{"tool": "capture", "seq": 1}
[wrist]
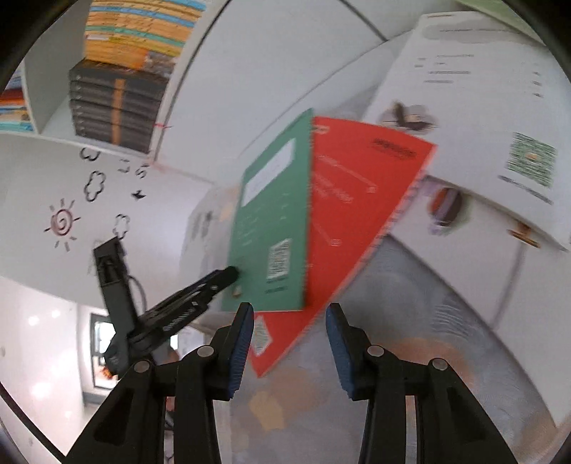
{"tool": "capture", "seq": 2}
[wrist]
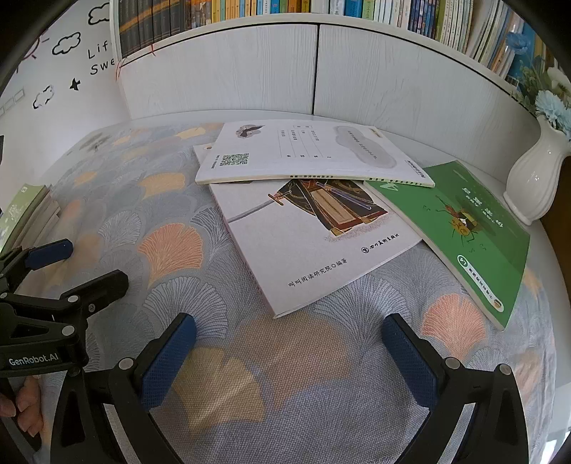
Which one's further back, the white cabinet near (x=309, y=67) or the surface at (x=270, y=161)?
The white cabinet near (x=309, y=67) is farther.

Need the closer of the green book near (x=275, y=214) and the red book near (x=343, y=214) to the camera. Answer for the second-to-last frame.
The red book is closer to the camera.

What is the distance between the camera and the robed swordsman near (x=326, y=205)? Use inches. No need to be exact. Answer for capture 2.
About 6 inches from the camera.

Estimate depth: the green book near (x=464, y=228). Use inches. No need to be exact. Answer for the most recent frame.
Around 6 inches.

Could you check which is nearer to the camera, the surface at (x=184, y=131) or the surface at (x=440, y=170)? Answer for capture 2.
The surface at (x=440, y=170) is the nearer one.

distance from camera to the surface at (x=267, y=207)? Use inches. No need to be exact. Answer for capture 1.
10 inches.

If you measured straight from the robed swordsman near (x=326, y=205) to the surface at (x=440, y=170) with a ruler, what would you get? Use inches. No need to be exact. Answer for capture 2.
Close to 7 inches.

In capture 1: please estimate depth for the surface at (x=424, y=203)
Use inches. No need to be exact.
About 4 inches.

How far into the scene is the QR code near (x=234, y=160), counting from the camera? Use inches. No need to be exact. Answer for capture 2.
Around 7 inches.

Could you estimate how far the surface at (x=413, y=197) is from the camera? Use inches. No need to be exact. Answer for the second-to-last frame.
The camera is 5 inches from the surface at (x=413, y=197).

